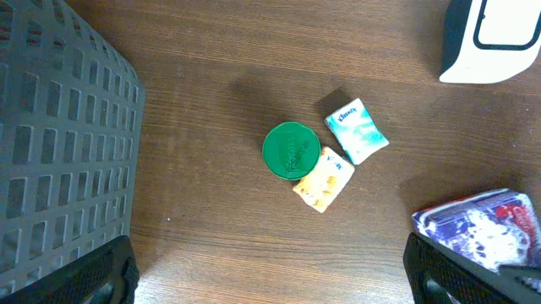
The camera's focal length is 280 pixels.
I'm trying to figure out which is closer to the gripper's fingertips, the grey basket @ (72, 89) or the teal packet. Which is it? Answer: the grey basket
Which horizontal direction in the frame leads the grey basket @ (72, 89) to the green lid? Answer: right
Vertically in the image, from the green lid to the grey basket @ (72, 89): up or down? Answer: up
